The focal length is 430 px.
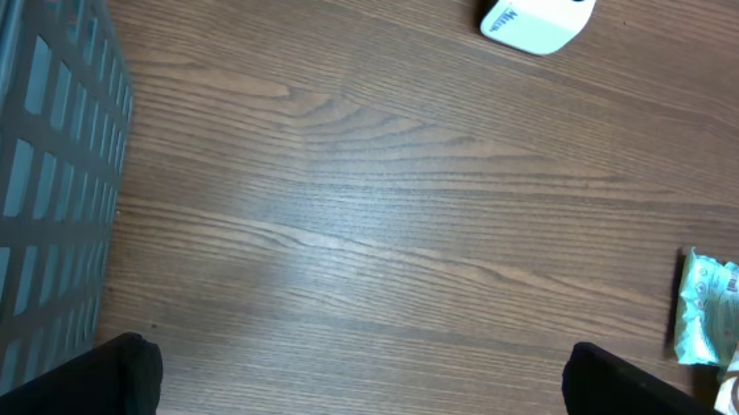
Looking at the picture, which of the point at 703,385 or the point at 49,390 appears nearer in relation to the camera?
the point at 49,390

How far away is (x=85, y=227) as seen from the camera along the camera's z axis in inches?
9.36

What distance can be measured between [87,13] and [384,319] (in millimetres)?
309

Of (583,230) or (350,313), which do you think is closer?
(350,313)

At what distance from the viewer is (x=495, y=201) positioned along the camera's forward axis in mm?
430

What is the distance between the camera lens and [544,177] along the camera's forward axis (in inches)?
17.62

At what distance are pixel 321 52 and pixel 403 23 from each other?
0.089 metres

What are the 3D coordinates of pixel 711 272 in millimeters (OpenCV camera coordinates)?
(374, 72, 473)

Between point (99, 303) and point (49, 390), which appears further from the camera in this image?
point (99, 303)

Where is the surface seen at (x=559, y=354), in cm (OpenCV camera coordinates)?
(19.3, 15.0, 43.7)

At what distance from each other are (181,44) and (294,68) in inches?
3.78

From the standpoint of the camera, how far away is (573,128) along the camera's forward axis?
462 mm

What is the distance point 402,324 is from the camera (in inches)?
15.50

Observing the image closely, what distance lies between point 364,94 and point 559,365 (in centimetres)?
33.3

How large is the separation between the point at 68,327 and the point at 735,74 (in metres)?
0.723

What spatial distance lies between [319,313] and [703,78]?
0.531m

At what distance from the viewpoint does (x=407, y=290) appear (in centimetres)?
39.8

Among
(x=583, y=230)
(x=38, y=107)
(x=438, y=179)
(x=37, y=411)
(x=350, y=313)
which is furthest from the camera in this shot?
(x=583, y=230)

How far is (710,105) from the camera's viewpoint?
520 mm

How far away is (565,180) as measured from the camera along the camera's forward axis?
454 millimetres

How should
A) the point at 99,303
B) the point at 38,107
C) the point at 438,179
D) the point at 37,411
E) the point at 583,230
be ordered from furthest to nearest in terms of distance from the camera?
the point at 583,230, the point at 438,179, the point at 99,303, the point at 38,107, the point at 37,411

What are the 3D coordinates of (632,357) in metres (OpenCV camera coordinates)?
(0.281, 0.161, 0.461)

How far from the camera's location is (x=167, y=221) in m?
0.345
